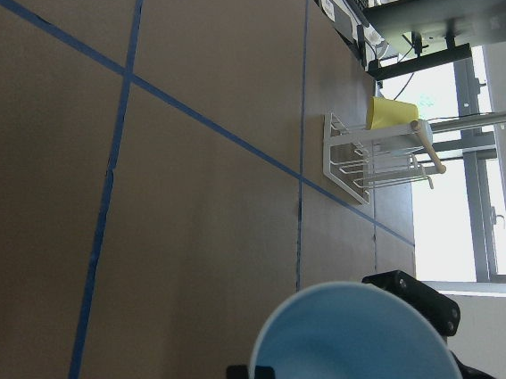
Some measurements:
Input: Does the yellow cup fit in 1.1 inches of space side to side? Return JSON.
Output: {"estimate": false}
